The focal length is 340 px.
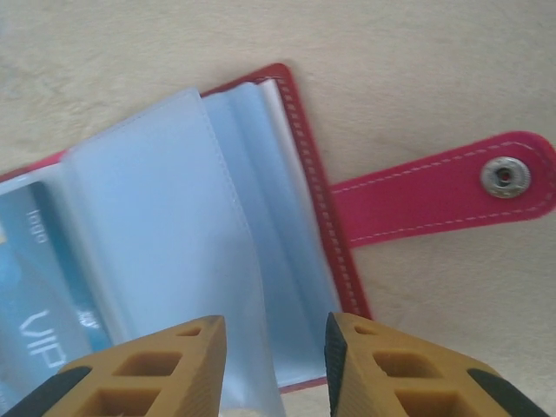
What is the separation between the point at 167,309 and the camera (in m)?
0.114

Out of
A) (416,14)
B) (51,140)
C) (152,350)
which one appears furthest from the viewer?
(51,140)

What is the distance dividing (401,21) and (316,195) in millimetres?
59

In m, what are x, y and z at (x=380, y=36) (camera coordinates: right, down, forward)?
(0.032, -0.052, 0.105)

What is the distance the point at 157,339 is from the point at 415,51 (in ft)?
0.351

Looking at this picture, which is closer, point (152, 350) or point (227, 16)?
point (152, 350)

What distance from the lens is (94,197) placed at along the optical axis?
0.115 metres

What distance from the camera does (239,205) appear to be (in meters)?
0.108

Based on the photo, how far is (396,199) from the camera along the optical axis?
0.103 m

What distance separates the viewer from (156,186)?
0.111 meters

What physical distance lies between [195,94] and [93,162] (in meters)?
0.042

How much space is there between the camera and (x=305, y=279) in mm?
109

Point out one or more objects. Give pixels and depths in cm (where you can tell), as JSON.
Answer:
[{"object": "loose clear sleeve", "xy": [175, 226]}, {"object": "blue card", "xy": [35, 314], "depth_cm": 12.4}]

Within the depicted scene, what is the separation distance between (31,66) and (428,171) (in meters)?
0.140

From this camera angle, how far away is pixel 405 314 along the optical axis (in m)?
0.112

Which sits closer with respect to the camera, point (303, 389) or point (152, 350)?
point (152, 350)

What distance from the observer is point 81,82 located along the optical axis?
0.393 ft

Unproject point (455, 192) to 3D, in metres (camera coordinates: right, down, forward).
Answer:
(0.050, -0.004, 0.095)
